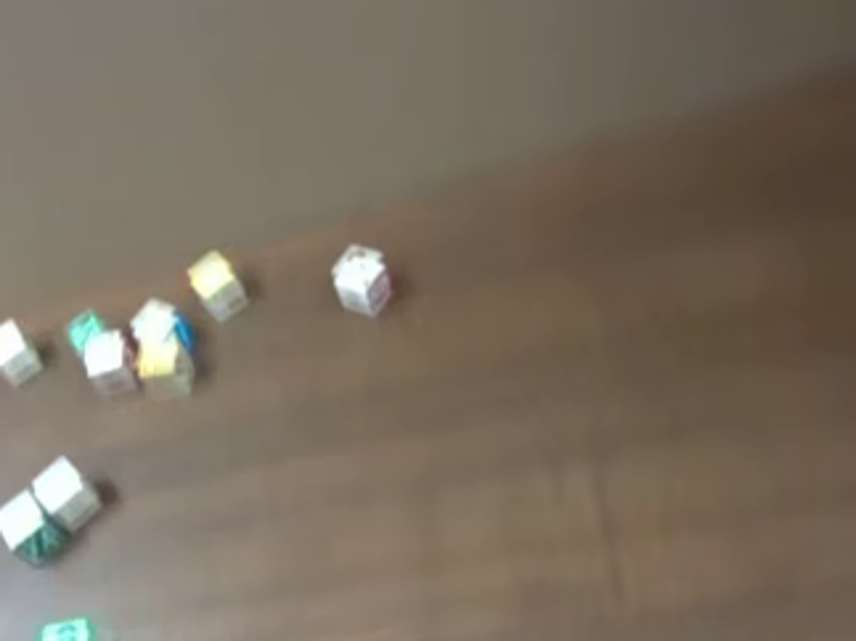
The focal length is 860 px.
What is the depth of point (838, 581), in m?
0.444
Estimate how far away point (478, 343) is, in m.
0.607
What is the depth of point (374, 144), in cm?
68.3
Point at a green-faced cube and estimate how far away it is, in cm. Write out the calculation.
Position in the image: (35, 539)
Edge pixels: (7, 505), (52, 557)
Size in the image = sqrt((52 - 7)^2 + (557 - 505)^2) = 69 px
Physical size ≈ 4.9 cm
Distance = focal length * physical size / size in the image = 860 * 4.9 / 69 = 61.1 cm
